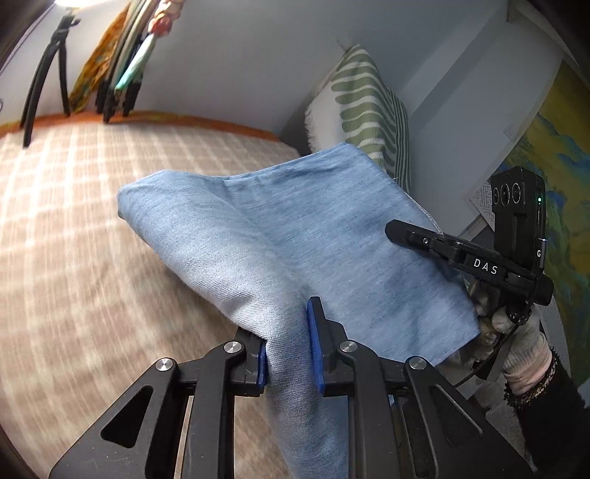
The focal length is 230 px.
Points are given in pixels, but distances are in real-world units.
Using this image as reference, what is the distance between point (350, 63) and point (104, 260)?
2.206 feet

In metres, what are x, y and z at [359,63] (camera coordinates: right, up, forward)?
(0.185, 0.492, 0.451)

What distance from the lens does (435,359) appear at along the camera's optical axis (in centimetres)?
14.6

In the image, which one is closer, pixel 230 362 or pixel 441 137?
pixel 230 362

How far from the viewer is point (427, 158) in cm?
99.1

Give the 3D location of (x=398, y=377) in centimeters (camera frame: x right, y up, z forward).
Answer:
(3.6, -4.6, 6.1)

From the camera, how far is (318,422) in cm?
8.7

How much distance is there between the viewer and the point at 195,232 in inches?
4.35

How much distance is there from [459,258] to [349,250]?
96mm

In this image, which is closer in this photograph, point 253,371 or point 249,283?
point 253,371

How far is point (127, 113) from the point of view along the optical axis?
0.872ft

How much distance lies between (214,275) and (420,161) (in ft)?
4.101

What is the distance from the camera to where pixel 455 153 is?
0.906 meters

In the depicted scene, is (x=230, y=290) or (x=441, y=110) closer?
(x=230, y=290)

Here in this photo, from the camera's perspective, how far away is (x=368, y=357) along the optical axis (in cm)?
6.9

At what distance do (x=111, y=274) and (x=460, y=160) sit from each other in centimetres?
139.4

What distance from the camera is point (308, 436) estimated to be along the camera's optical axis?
0.081 meters

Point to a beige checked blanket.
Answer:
(92, 228)
